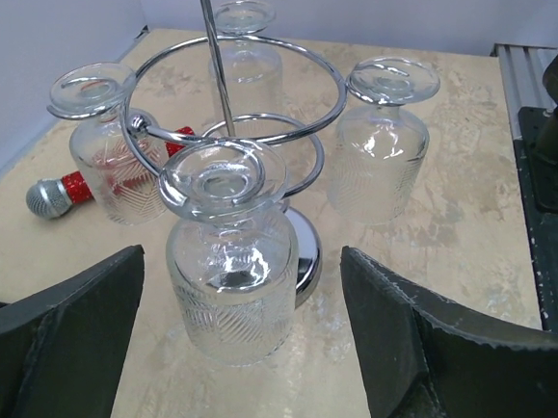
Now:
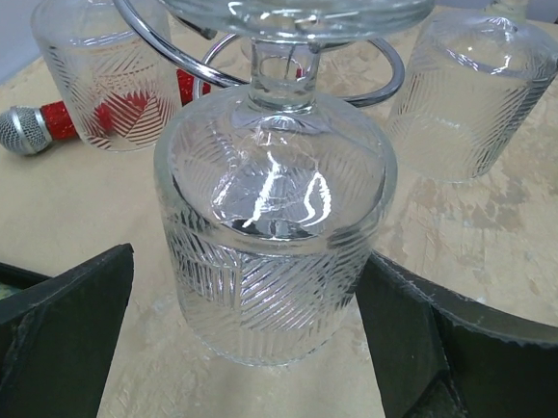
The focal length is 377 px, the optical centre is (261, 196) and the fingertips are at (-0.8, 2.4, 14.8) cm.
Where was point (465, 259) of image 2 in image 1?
[412, 273]
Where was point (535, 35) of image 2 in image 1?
[409, 125]
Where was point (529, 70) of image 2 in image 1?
[406, 153]
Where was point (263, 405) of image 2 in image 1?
[257, 402]
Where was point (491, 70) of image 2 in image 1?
[383, 157]
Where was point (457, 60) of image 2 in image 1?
[360, 150]
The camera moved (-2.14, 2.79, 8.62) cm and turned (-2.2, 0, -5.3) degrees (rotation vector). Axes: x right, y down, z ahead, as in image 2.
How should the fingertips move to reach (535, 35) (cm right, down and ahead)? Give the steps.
Same point in image 1: (409, 125)
Lens distortion: small
Corrected for the turn = (409, 125) rotated by (2.2, 0, 5.3) degrees = (417, 124)
Parallax in x = 417 - 535 = -118 px
Pixels from centre = 417 - 261 = 156 px
Depth = (focal length × move right - pixels from centre × move ahead) / parallax = (377 × (-2.14) - 156 × 8.62) / (-118) = (-806.78 - 1344.72) / (-118) = -2151.5 / (-118) = 18.2 cm
Right of the camera ≈ 13.4 cm
Down from the camera ≈ -7.9 cm
From the fingertips = (right, down, depth) - fingertips = (13.4, -7.9, 18.2) - (-0.8, 2.4, 14.8) = (14.2, -10.3, 3.4) cm
Between the fingers? no
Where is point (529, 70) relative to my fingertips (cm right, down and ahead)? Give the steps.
Same point in image 1: (406, 153)
Lens distortion: small
Corrected for the turn = (406, 153) rotated by (2.2, 0, 5.3) degrees = (411, 152)
Parallax in x = 411 - 529 = -118 px
Pixels from centre = 411 - 261 = 150 px
Depth = (focal length × move right - pixels from centre × move ahead) / parallax = (377 × (-2.14) - 150 × 8.62) / (-118) = (-806.78 - 1293) / (-118) = -2099.78 / (-118) = 17.8 cm
Right of the camera ≈ 12.8 cm
Down from the camera ≈ -6.0 cm
From the fingertips = (right, down, depth) - fingertips = (12.8, -6.0, 17.8) - (-0.8, 2.4, 14.8) = (13.6, -8.4, 3.0) cm
Between the fingers? no
